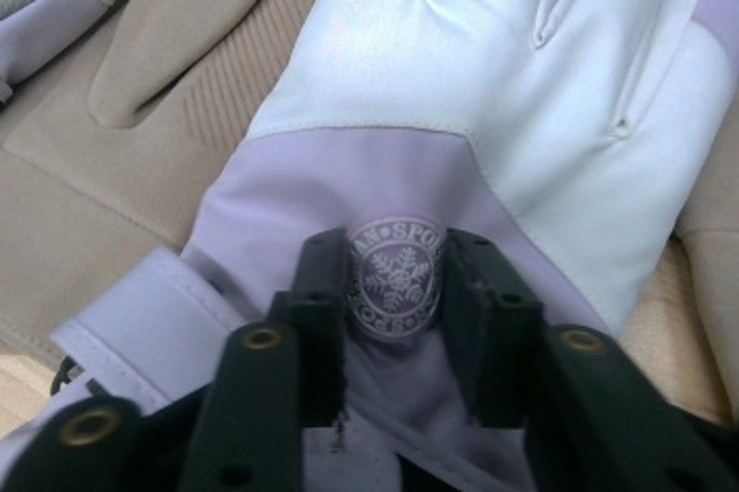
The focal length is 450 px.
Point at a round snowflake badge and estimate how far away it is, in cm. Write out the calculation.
Location: (395, 279)
Edges: (397, 219), (397, 341)
Apparent size = 341 − 219 = 122 px
Actual size ≈ 2.6 cm
Depth = focal length × actual size / apparent size = 450 × 2.6 / 122 = 9.6 cm
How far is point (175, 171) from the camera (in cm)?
14.4
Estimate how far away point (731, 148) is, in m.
0.133
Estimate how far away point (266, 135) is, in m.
0.100
